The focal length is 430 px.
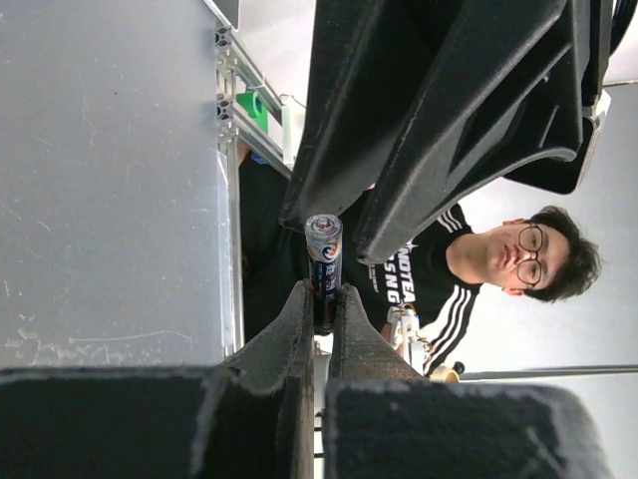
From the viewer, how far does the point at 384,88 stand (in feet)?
0.424

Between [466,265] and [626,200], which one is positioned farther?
[626,200]

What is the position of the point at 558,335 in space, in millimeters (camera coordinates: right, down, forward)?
(1262, 506, 2167)

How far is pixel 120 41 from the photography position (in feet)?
1.456

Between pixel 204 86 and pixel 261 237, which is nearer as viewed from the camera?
pixel 204 86

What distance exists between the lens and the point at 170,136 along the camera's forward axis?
52.8 centimetres

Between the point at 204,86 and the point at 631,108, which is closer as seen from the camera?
the point at 204,86

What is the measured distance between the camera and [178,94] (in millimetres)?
553

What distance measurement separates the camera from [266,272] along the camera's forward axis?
968mm

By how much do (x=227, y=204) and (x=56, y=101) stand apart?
324 millimetres

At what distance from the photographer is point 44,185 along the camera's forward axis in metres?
0.342

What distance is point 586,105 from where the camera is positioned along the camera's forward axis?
159mm

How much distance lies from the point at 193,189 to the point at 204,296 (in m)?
0.142

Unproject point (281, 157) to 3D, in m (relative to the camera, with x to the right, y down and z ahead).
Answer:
(-0.078, -0.175, 0.924)

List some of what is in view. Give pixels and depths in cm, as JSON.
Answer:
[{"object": "held battery", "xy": [323, 257], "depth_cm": 11.5}]

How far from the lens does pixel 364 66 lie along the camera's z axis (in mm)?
119

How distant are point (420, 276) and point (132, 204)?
25.58 inches

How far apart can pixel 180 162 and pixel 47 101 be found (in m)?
0.198
